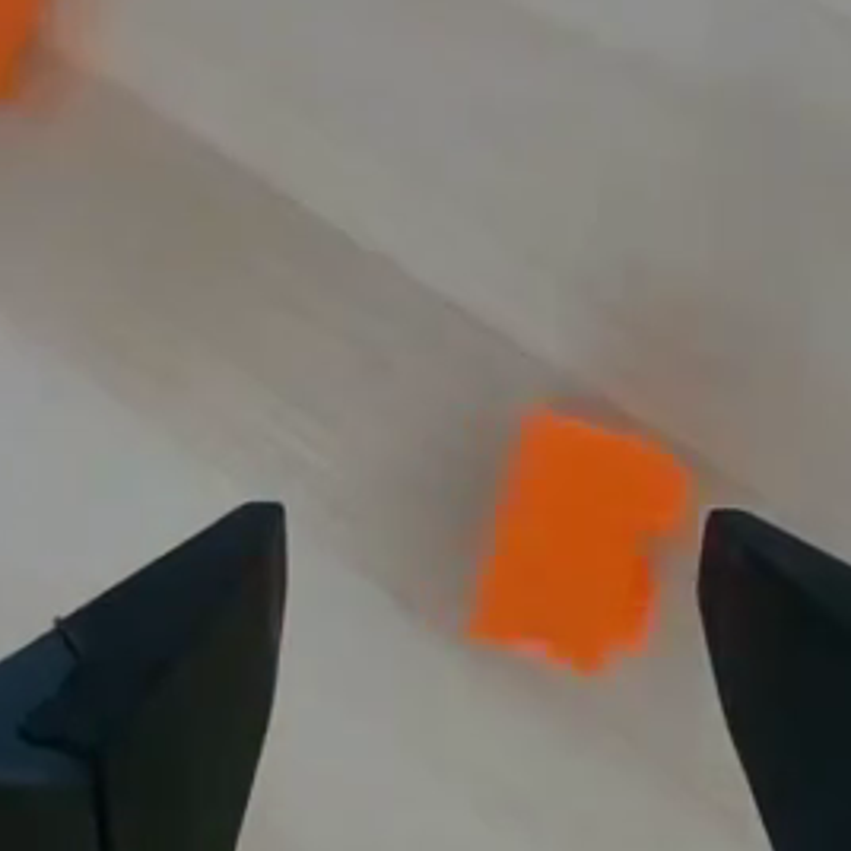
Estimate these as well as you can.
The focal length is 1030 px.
Planning a pinch grasp on the small orange block @ 595,493: how wide is it?
I'd estimate 23 mm.
What is the real-world size of the small orange block @ 595,493 at its longest?
Around 35 mm long.
